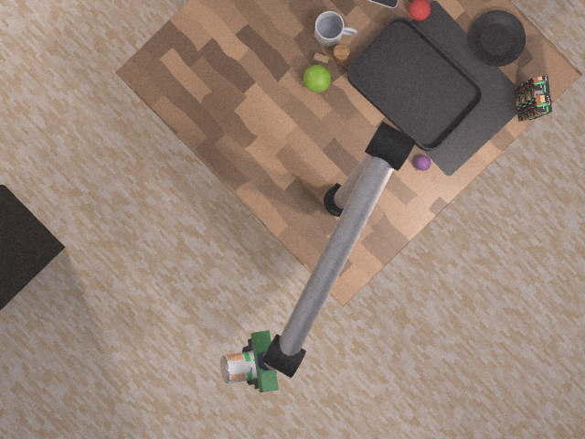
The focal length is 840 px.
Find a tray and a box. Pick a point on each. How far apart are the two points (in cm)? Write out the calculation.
Tray: at (414, 83), depth ≈ 221.9 cm
Box: at (533, 99), depth ≈ 206.9 cm
Gap across the image ≈ 27.7 cm
Depth gap = 221.9 − 206.9 = 15.0 cm
Distance = √(gap across the image² + depth gap²) = √(27.7² + 15.0²) = 31.5 cm
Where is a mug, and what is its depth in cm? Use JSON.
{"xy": [331, 28], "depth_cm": 221.9}
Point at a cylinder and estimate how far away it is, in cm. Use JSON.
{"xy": [340, 53], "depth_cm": 215.9}
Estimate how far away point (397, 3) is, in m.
2.214
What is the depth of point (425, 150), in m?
2.212
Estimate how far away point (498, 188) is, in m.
2.859
